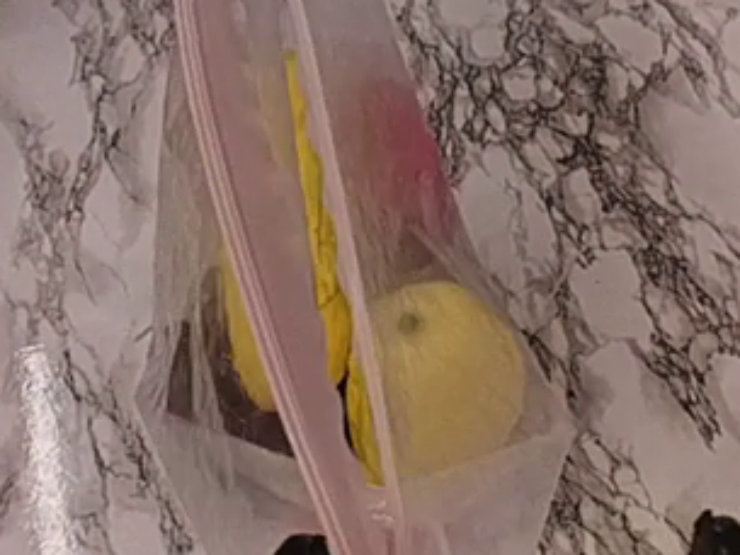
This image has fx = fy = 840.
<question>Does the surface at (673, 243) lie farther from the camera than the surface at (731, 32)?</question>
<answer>nope</answer>
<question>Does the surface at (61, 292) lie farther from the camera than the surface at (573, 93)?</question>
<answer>nope</answer>
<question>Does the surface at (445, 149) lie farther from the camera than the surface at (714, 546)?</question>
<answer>yep</answer>
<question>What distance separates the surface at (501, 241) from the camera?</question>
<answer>46.2 centimetres</answer>
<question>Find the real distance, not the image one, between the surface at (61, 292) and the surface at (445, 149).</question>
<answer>23.8 centimetres</answer>
